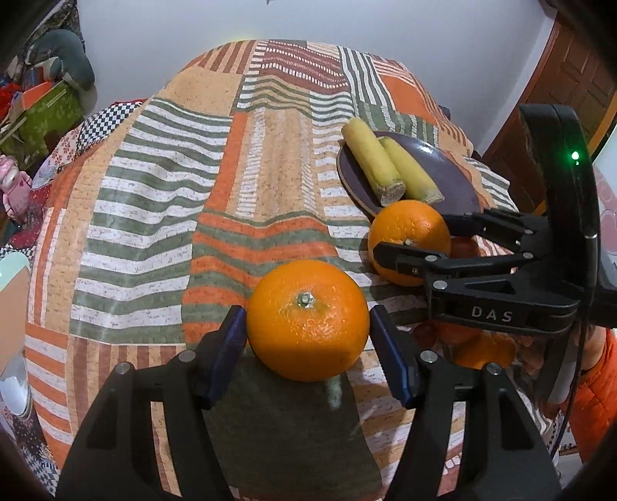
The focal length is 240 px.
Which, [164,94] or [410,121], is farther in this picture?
[410,121]

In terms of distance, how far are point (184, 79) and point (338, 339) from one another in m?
0.402

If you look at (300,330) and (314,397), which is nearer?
(300,330)

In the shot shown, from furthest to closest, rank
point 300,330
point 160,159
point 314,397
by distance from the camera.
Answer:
point 160,159, point 314,397, point 300,330

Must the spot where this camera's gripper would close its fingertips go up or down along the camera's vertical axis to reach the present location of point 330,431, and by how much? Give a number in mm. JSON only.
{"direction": "down", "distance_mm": 70}

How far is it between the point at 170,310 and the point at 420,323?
0.590 feet

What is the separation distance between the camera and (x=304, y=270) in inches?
4.55

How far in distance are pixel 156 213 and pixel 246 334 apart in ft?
0.492

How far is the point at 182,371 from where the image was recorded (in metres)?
0.065

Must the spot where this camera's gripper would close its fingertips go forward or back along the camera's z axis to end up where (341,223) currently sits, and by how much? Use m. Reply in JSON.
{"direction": "forward", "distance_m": 0.081}

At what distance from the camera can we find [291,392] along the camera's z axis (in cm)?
11.8

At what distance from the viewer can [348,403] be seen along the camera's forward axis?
0.120 meters

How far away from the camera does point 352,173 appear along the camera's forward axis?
0.805 ft

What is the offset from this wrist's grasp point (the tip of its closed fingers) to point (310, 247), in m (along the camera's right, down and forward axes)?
(0.001, -0.036, 0.052)

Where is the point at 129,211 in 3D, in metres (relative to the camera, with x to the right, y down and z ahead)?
(-0.164, -0.034, 0.169)

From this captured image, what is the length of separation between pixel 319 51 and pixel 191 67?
31.2 centimetres

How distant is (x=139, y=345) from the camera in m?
0.121

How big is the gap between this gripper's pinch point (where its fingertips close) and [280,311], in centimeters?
3.2

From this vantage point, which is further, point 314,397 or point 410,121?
point 410,121

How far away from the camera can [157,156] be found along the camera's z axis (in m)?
0.197

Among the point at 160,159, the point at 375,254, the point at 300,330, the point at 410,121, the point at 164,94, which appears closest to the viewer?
the point at 300,330

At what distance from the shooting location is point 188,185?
206mm

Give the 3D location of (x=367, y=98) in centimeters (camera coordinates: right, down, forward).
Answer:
(11.6, -29.8, 39.2)

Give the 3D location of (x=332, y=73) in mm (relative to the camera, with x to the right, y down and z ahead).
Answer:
(50, -376, 404)

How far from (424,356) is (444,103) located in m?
1.922

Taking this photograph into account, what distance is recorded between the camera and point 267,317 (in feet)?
0.338

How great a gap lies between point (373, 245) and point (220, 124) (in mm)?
250
